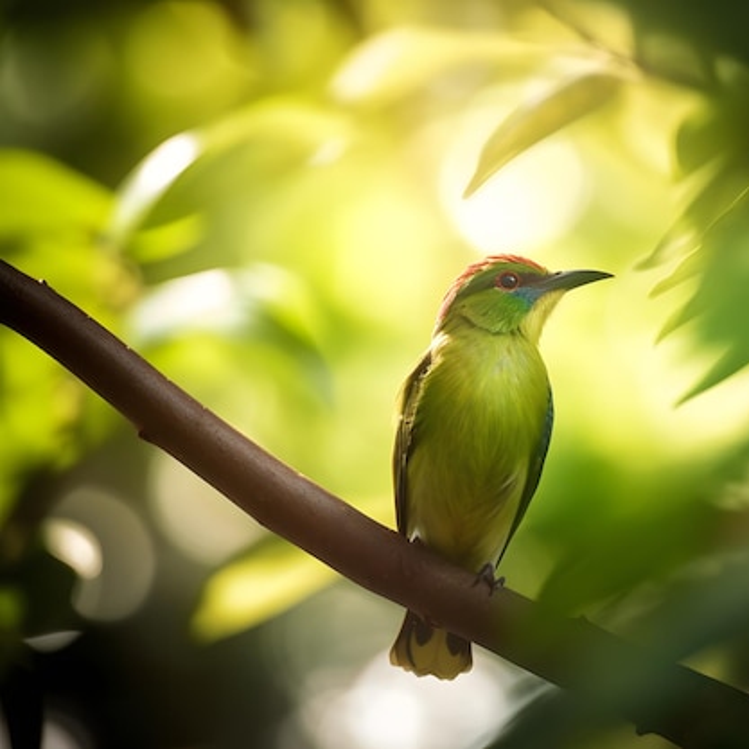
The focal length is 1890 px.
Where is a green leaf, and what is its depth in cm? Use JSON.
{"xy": [218, 164], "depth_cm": 57.1}
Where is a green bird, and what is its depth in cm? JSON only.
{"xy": [473, 431], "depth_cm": 63.0}
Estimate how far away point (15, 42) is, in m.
0.734
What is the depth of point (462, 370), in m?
0.632
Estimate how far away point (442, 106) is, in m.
0.621
